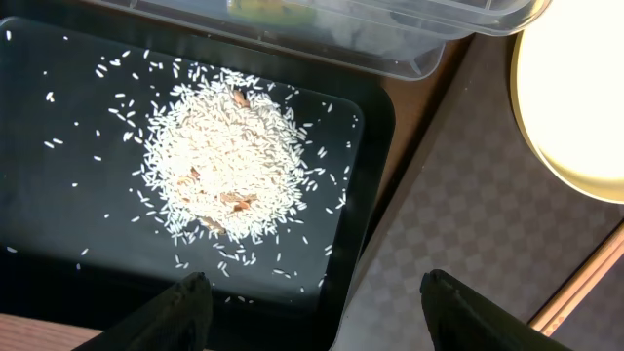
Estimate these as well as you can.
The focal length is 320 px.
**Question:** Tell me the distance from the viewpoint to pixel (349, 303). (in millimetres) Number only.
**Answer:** 243

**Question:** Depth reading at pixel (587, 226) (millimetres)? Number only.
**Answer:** 243

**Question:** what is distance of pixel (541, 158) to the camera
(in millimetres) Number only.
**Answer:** 217

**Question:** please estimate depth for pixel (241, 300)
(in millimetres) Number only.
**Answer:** 239

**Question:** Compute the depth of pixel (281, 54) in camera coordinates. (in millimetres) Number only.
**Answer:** 210

